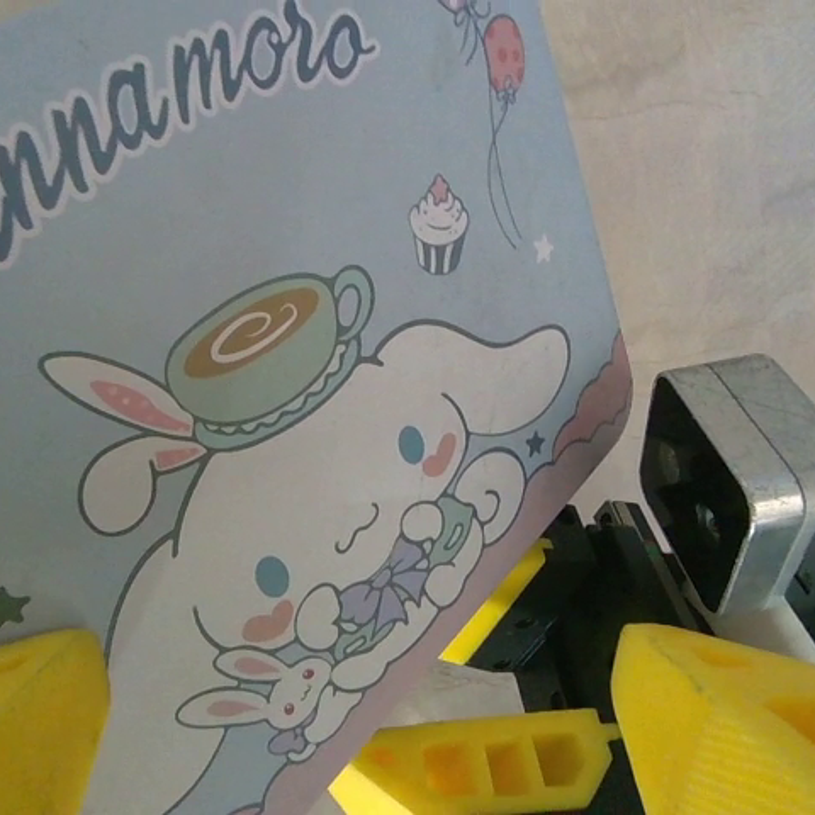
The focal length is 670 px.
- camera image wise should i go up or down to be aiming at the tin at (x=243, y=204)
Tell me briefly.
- In the picture, up.
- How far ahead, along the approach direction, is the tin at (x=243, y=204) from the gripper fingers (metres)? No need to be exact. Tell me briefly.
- Approx. 0.05 m.
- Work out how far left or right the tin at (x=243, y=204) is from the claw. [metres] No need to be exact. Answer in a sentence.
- It's 0.02 m left.
